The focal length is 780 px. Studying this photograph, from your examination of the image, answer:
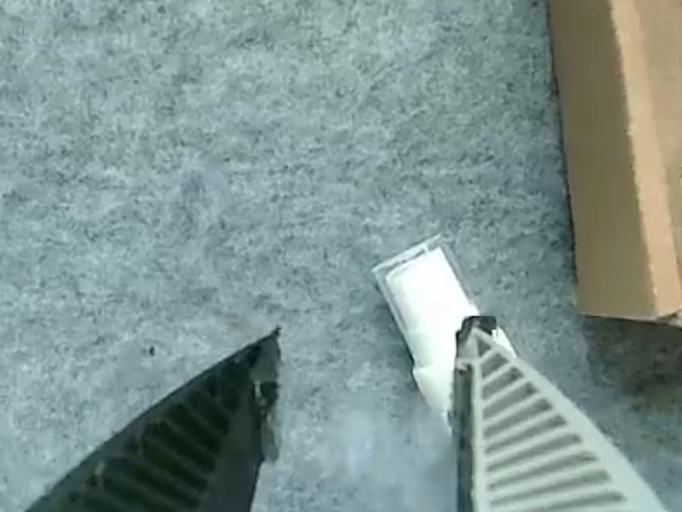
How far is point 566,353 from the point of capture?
183 mm

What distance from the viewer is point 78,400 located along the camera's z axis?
0.591 ft

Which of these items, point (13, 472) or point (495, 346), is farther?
point (13, 472)

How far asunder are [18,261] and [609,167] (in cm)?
13.2

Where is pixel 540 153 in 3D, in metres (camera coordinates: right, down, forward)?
(0.046, -0.024, 0.184)

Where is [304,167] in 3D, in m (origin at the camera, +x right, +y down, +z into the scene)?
(-0.009, -0.021, 0.183)

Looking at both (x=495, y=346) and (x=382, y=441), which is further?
(x=382, y=441)

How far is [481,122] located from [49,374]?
0.116 metres

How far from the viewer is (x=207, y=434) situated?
0.111 metres

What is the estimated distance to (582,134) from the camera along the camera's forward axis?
0.556 ft

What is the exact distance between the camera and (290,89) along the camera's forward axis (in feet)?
0.602

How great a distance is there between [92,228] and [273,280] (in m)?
0.044

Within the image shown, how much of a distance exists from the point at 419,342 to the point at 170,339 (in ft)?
0.187

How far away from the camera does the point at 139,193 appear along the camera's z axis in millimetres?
182

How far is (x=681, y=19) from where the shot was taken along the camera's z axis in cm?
18.4

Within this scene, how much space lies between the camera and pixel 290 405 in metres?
0.181

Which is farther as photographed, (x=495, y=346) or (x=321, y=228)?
(x=321, y=228)

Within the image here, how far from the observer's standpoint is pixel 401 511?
18.1 cm

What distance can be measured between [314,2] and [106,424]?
110 mm

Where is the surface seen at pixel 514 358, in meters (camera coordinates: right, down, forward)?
(0.027, 0.016, 0.124)

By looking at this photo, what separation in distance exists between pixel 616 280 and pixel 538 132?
44mm
